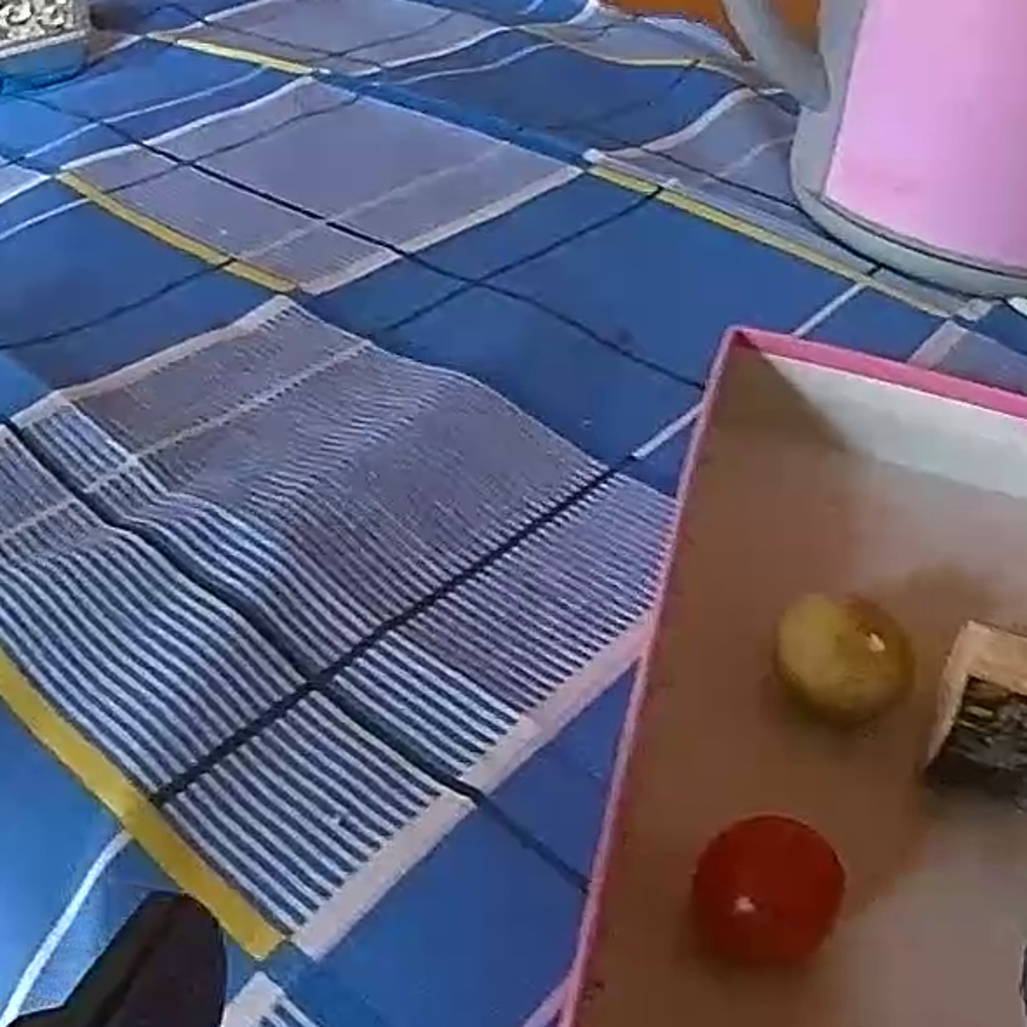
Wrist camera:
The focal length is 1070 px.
Which side edge of the image is the pale green round fruit at (841, 660) not close to, right or left? -> Left.
Suppose the image is mirrored so that its left and right trade places. Is the pale green round fruit at (841, 660) then on the left or right side? -> Left.
